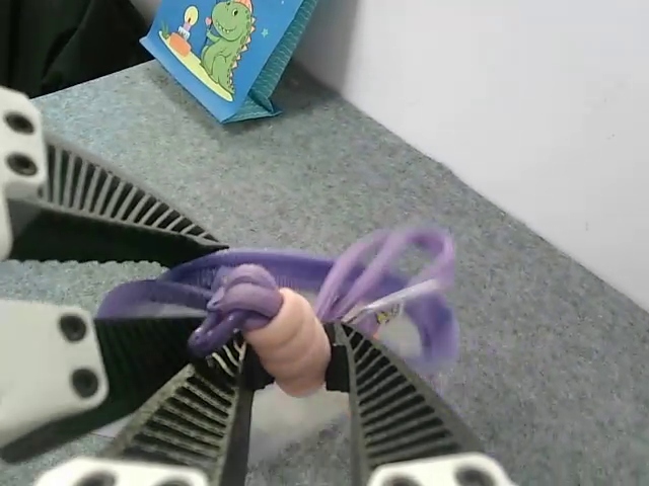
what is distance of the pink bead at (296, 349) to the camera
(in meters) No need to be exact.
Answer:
Close to 0.10m.
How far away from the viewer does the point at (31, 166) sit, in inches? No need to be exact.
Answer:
Maybe 4in.
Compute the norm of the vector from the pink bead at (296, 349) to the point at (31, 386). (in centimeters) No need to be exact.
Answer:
Approximately 5cm.
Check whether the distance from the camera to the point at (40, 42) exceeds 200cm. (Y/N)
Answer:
N
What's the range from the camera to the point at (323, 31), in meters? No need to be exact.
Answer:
Looks like 0.57m.
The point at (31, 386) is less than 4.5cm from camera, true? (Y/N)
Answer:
N
